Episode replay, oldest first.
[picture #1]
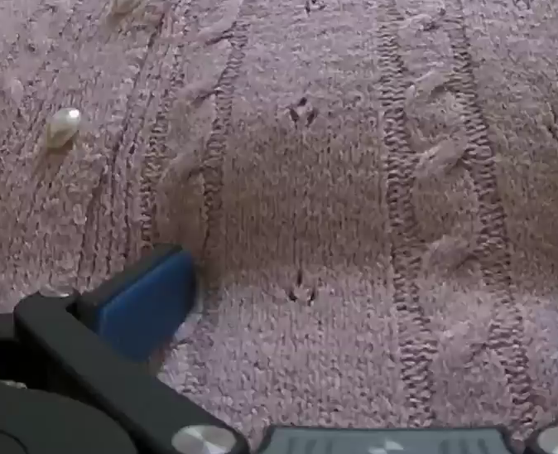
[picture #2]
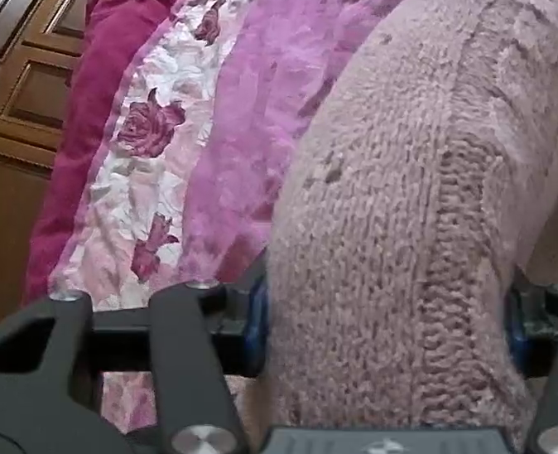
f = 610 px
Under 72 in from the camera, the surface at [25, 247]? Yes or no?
yes
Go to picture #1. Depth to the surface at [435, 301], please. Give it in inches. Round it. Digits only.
5
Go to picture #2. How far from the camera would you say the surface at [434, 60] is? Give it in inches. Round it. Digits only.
5
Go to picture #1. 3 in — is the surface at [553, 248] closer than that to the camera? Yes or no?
no
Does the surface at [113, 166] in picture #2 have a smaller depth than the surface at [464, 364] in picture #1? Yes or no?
no
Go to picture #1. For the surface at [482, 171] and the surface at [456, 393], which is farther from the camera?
surface at [482, 171]
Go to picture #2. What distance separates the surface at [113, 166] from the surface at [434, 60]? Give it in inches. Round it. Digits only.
32
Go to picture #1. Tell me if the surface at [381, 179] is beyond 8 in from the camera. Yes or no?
no
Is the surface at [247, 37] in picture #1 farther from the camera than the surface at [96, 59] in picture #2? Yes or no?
no
